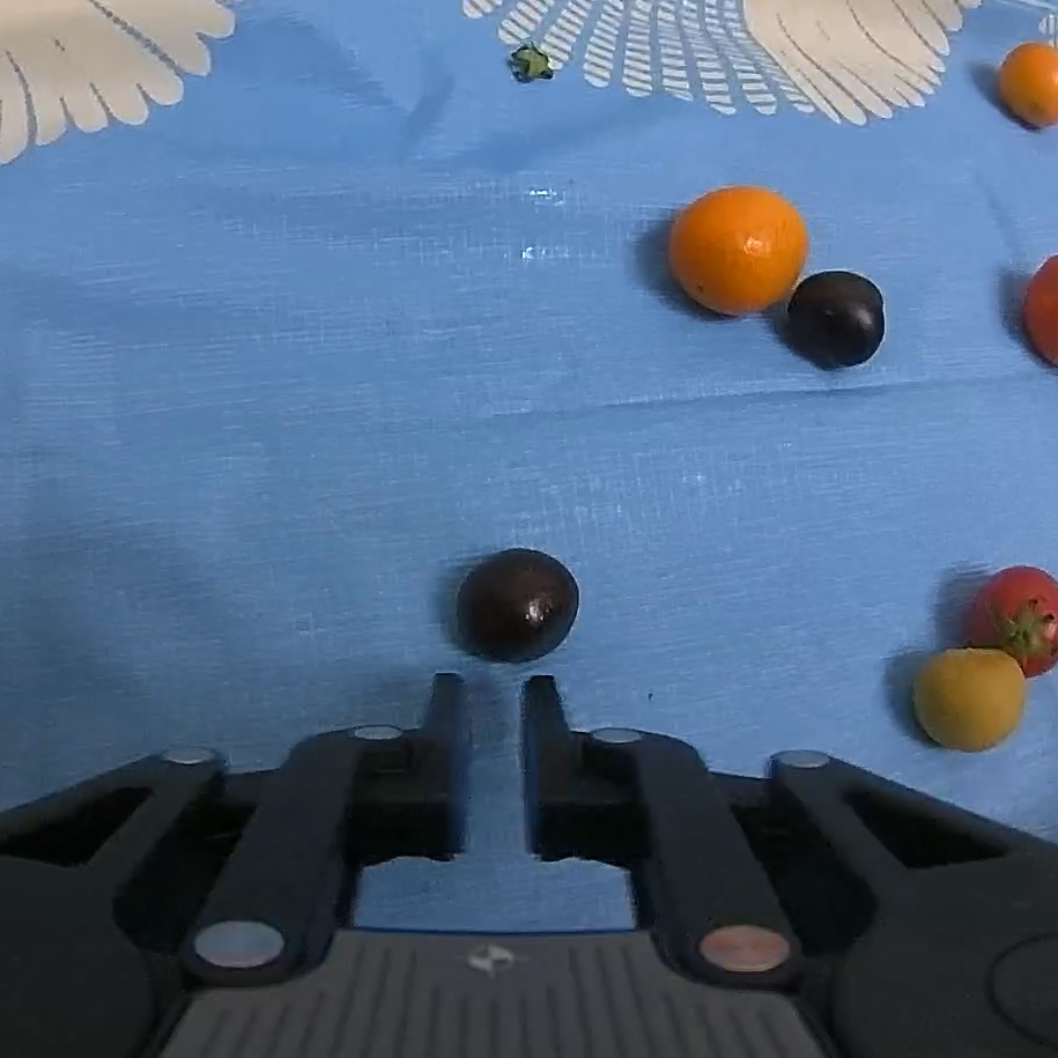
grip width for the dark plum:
2.6 cm
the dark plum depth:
17.4 cm
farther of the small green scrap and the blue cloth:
the small green scrap
